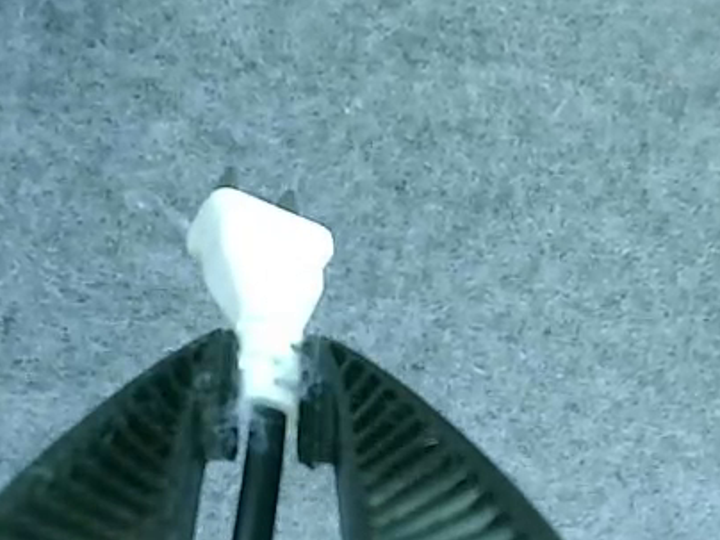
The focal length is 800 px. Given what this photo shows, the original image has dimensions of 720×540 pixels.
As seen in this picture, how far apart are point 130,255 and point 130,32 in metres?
0.060

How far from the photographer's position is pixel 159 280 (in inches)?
8.72

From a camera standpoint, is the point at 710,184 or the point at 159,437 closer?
the point at 159,437

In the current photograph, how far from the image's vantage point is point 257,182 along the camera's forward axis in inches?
8.66

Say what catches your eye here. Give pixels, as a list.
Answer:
- plug (261, 259)

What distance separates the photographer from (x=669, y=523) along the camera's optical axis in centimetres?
26.5

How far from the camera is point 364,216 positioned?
22.7 centimetres

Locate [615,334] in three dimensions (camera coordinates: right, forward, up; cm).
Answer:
(7.6, 24.7, -1.9)

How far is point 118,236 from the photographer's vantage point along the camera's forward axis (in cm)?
21.7

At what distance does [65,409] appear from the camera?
0.226 meters

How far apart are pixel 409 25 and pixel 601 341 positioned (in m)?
0.110

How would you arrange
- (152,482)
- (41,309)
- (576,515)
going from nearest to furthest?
(152,482), (41,309), (576,515)

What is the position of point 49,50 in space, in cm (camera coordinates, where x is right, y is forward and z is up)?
(-8.1, 20.4, 5.7)

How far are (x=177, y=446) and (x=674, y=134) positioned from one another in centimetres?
18.6

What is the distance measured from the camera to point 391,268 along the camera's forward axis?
0.231 metres

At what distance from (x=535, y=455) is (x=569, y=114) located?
4.04 inches

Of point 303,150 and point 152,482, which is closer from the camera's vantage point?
point 152,482

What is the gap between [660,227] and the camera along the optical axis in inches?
9.53
